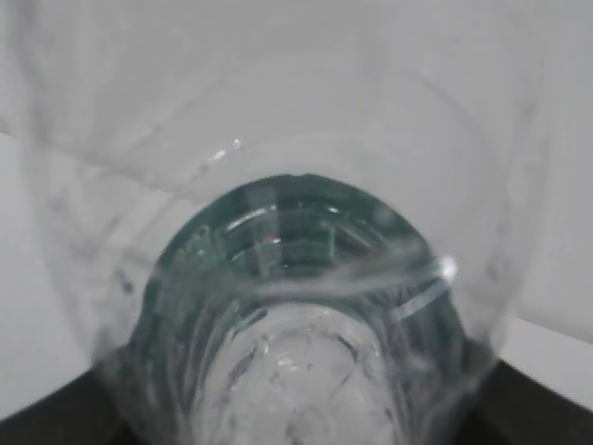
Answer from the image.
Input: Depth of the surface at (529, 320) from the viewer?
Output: around 0.432m
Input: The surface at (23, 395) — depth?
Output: around 0.274m
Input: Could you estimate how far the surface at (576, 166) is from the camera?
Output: around 0.365m
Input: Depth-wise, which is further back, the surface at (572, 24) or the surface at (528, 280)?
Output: the surface at (528, 280)
